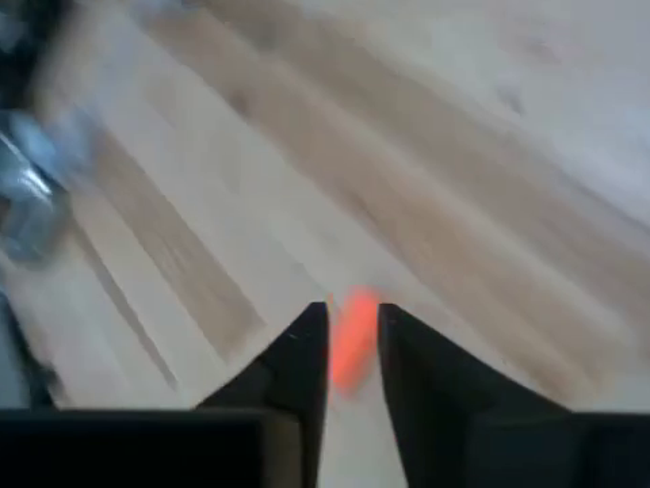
the depth at point (96, 205)? In inches, please.
Answer:
15.6
Figure out whether point (195, 138) or point (294, 83) is nearer the camera.
Answer:
point (294, 83)
Taking depth into account, what's the distance between point (221, 185) and point (195, 138)? In inches, please.
Answer:
2.0
Point (248, 315) is how far from the camera? In inches, please.
Answer:
11.3
